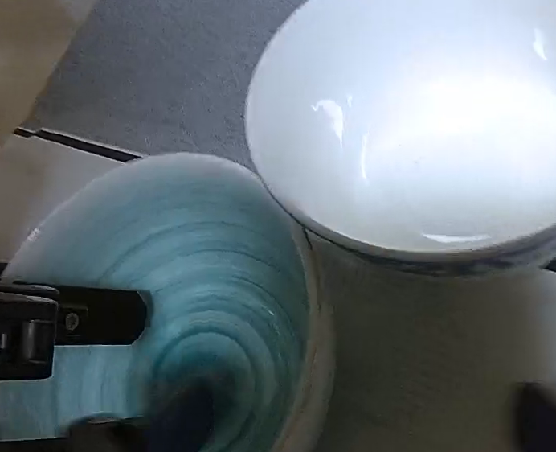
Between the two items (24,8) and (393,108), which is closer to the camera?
(393,108)

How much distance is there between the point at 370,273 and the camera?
0.192 metres

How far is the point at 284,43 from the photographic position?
18.0 cm

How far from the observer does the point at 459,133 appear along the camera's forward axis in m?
0.193

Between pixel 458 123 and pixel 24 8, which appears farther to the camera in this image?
pixel 24 8

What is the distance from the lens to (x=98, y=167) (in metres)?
0.273

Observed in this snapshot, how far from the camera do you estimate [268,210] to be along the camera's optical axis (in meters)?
0.165

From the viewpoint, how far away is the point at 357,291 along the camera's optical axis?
7.53 inches

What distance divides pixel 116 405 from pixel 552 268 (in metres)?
0.150

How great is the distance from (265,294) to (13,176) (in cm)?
18.4

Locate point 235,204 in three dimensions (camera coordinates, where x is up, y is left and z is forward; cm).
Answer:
(0.6, 1.3, 17.4)

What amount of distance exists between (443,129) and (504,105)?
0.022 meters

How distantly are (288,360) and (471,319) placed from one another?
57mm

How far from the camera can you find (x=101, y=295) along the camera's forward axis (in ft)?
0.575

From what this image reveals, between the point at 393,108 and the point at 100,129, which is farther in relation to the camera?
the point at 100,129

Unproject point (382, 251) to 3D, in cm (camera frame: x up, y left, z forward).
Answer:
(-0.6, -2.3, 13.0)

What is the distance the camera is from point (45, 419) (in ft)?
0.573

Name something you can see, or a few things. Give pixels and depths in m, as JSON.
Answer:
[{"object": "white bowl", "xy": [449, 111], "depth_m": 0.195}]
